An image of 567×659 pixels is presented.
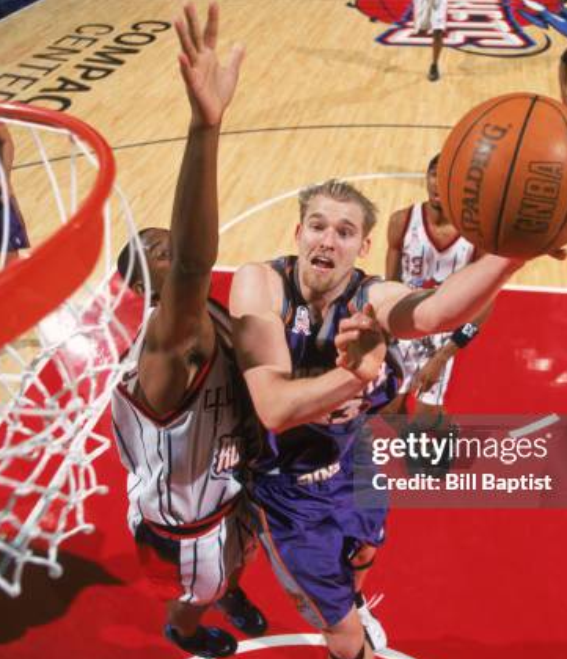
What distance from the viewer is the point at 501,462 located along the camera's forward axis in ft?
12.9

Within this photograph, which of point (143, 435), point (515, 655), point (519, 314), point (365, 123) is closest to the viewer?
point (143, 435)

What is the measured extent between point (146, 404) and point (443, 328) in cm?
88

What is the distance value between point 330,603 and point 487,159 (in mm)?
1501

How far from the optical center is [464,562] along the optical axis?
342cm

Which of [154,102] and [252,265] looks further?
[154,102]

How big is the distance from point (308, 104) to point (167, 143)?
5.85 ft

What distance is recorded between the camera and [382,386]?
250 centimetres

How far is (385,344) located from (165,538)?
1201 mm

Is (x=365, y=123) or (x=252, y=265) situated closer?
(x=252, y=265)

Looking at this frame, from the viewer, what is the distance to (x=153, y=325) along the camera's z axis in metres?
2.03

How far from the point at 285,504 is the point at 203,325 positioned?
29.9 inches

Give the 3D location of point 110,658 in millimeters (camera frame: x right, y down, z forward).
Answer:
(-707, 1353, 3157)

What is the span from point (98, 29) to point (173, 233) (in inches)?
403

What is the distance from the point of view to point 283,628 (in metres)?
3.22

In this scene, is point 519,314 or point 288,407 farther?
point 519,314

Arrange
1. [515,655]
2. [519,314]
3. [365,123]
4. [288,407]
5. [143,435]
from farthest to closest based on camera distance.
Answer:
[365,123]
[519,314]
[515,655]
[143,435]
[288,407]

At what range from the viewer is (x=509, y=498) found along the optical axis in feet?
12.2

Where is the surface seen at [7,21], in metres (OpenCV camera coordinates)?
(-4.10, -4.59, 11.13)

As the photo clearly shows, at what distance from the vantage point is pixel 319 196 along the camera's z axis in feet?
8.08

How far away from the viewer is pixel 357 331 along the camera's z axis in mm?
1744

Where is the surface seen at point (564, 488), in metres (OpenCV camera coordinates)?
(1.43, 0.81, 3.71)

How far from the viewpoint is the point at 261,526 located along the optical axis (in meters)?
2.64
